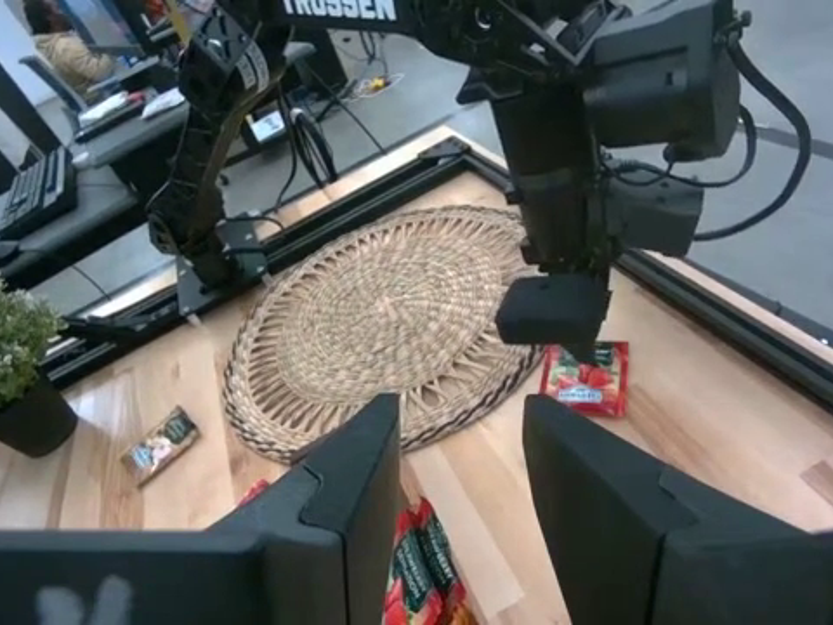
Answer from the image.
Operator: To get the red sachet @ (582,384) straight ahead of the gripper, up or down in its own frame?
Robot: Down.
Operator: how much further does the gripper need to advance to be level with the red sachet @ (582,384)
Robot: Approximately 29.2 centimetres.
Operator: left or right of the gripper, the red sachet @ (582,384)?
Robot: Right.
